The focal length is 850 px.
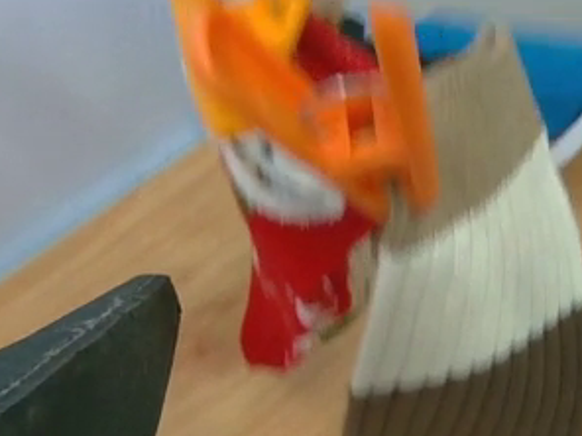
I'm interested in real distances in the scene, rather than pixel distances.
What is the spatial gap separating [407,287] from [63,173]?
1.635ft

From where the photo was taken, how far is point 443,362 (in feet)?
0.656

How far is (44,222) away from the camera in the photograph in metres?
0.660

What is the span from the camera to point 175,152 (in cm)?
69.3

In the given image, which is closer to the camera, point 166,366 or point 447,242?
point 166,366

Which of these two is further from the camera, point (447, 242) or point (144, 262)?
point (144, 262)

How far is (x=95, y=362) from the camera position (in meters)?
0.119

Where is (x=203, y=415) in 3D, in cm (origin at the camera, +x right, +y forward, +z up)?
(-5.4, 55.4, -12.5)

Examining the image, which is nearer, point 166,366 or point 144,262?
point 166,366

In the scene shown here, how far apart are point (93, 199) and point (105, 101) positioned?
0.084 metres

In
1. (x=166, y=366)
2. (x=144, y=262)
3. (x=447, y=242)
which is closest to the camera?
(x=166, y=366)

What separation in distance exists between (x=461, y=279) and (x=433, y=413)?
4.4 cm

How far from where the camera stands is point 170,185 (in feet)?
2.219

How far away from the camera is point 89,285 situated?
0.631m

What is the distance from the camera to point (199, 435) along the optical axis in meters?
0.545

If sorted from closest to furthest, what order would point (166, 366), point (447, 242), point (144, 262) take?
1. point (166, 366)
2. point (447, 242)
3. point (144, 262)

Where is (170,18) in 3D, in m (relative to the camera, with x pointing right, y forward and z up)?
(-0.084, 0.620, 0.143)

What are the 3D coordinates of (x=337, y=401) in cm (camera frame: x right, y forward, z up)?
(3.1, 54.3, -11.6)

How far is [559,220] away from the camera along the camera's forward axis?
19.3 centimetres

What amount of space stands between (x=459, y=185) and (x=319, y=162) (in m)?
0.032

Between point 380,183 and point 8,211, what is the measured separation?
1.694 feet

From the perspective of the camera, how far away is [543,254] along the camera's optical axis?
0.192 meters

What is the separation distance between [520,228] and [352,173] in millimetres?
47
